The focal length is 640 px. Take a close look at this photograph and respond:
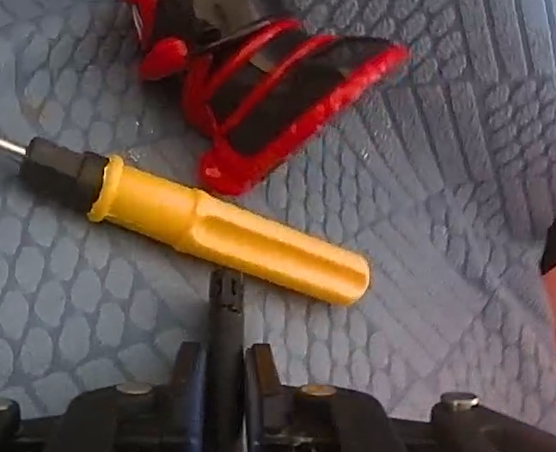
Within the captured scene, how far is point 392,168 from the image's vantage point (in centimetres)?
28.8

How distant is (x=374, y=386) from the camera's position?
0.213 meters

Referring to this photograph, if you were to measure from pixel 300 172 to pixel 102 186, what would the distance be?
0.321ft

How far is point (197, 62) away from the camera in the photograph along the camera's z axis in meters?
0.202

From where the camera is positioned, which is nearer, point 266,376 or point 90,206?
point 266,376

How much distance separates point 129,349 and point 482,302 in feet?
0.555

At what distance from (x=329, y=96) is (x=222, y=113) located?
0.131 feet

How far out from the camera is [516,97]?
270 millimetres

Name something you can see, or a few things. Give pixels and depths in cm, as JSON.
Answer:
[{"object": "slim black marker", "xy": [225, 358], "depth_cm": 14.8}]

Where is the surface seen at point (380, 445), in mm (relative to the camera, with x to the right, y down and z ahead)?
(15, 31, 86)

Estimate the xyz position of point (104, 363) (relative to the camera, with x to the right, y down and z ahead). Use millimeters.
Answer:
(-45, 36, 162)

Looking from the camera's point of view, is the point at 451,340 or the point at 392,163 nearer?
the point at 451,340

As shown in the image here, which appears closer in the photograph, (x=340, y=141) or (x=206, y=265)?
(x=206, y=265)

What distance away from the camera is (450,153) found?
294mm

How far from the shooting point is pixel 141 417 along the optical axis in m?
0.097

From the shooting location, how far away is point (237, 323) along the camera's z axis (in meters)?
0.162

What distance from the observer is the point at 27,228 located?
0.169 metres

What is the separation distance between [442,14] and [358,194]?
0.082m
